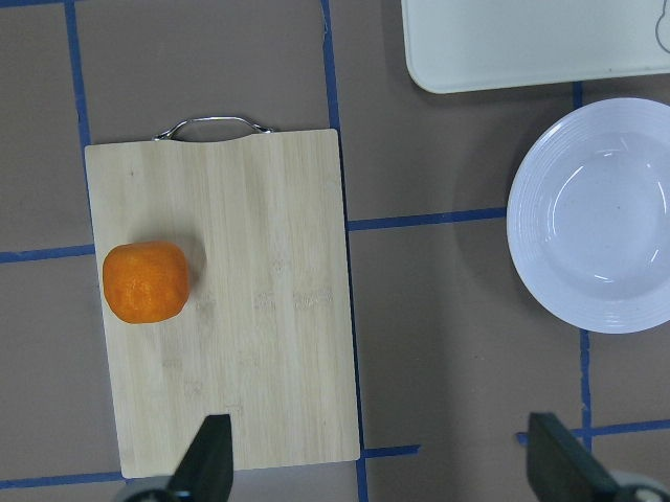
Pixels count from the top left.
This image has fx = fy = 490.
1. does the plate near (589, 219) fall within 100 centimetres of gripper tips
yep
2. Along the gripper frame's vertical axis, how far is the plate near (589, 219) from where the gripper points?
5.4 centimetres up
